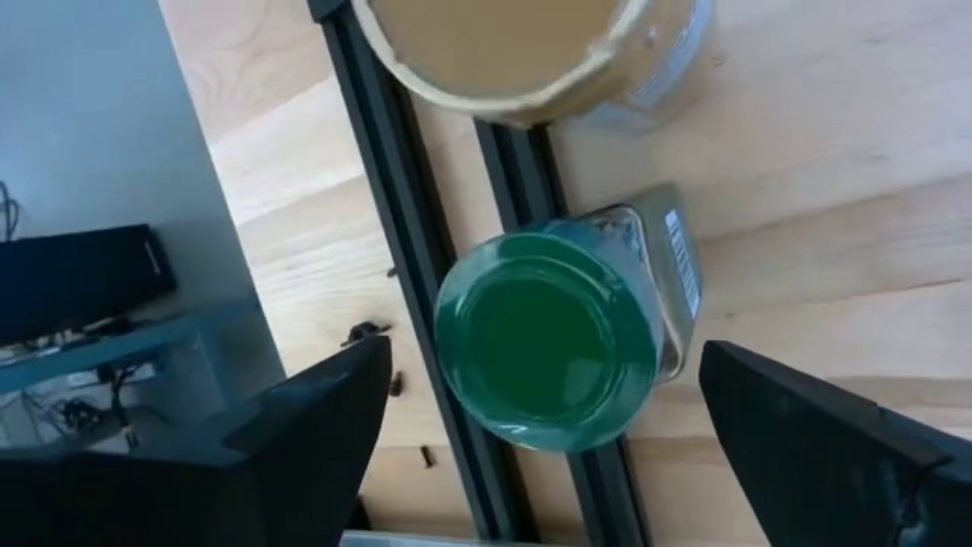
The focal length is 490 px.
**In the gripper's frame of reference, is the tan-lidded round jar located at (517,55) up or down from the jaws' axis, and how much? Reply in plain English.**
It's 6.3cm up.

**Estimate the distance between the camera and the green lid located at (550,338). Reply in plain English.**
Looks like 9.7cm.

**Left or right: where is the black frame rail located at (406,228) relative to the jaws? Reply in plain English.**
Left, no doubt.

